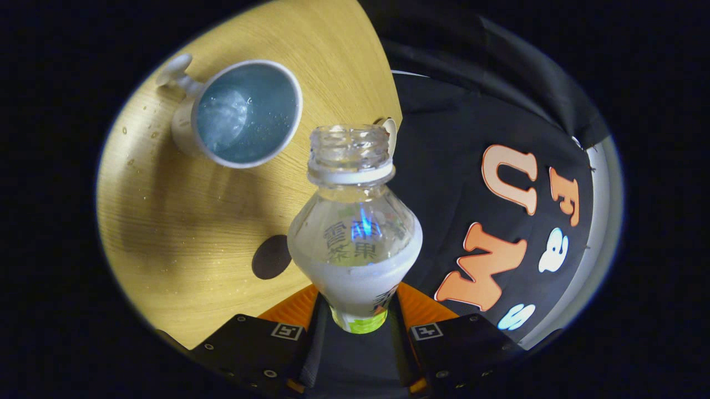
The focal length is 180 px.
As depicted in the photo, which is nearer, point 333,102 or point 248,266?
point 248,266

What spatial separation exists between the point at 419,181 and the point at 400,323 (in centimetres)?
64.2

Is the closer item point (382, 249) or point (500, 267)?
point (382, 249)

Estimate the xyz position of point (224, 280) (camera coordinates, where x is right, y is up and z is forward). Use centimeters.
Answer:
(-18.7, -11.6, 17.8)

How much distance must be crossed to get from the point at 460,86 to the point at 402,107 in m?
0.405

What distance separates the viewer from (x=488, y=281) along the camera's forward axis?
0.504m

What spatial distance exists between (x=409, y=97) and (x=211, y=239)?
0.972 metres

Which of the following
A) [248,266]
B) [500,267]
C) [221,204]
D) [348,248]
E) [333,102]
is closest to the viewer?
[348,248]

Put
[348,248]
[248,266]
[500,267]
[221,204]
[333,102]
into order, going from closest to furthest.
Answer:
[348,248], [221,204], [248,266], [333,102], [500,267]

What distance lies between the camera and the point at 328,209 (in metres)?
0.072

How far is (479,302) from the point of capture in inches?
19.44

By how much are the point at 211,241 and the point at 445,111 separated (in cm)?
97.0

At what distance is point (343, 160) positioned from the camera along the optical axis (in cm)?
6.3

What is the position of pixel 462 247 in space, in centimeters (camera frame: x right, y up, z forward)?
(36.6, -17.0, 56.6)

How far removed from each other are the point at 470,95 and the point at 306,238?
110.1cm

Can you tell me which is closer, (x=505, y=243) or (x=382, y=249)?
(x=382, y=249)

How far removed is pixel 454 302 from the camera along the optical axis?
526mm

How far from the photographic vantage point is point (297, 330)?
0.205 feet

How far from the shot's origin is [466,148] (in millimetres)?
632

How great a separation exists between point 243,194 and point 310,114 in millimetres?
159

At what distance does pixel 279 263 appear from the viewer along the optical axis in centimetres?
30.0

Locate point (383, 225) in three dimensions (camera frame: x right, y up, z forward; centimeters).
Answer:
(0.9, -0.9, 7.3)

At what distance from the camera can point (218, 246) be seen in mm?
162
